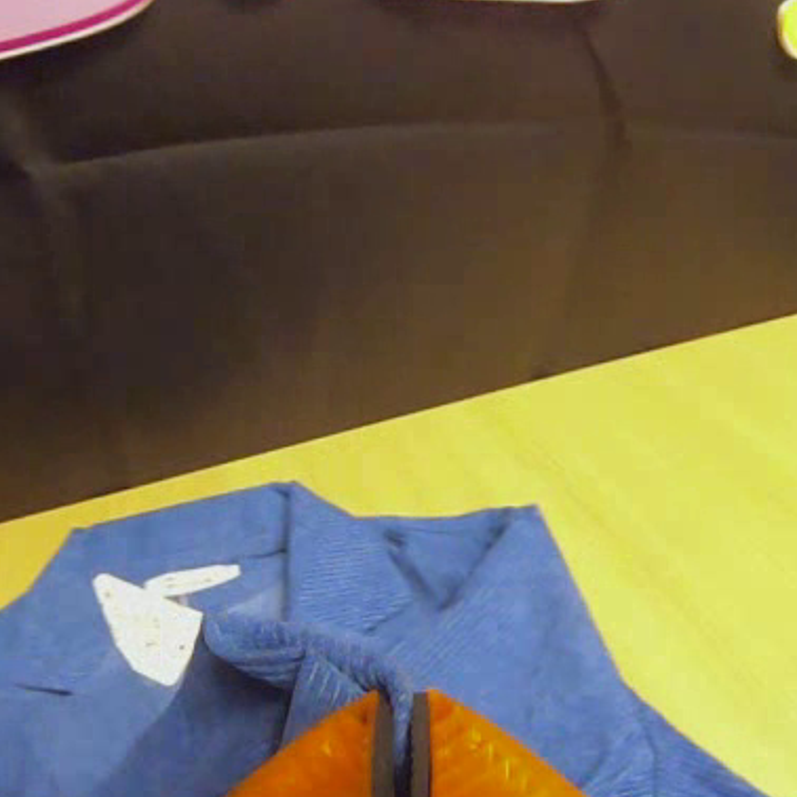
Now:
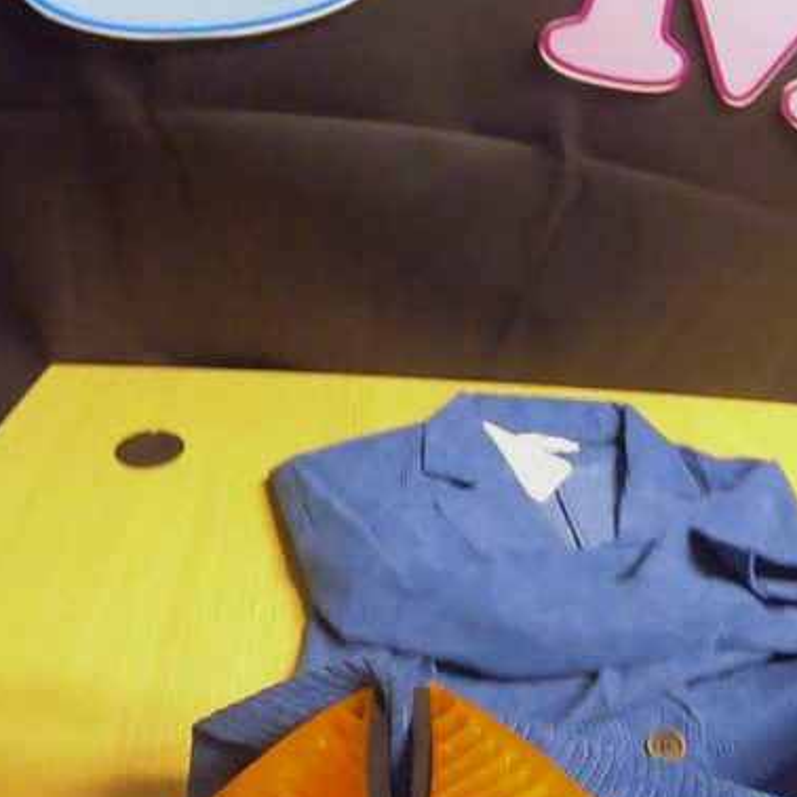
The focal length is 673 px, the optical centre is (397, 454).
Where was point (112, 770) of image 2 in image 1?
out of view
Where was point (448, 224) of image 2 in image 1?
out of view
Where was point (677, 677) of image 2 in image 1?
out of view
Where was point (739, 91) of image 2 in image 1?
out of view
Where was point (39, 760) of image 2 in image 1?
out of view
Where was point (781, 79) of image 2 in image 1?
out of view
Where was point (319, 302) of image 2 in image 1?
out of view
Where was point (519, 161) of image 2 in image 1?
out of view
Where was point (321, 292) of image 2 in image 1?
out of view
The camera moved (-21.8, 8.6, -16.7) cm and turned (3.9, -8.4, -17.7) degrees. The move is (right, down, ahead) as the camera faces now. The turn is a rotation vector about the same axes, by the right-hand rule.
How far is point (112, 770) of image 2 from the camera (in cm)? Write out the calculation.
In image 1: out of view, so can't triangulate
Depth by eye ≈ 26.4 cm
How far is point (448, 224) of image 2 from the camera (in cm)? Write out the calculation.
In image 1: out of view, so can't triangulate
Depth by eye ≈ 51.5 cm
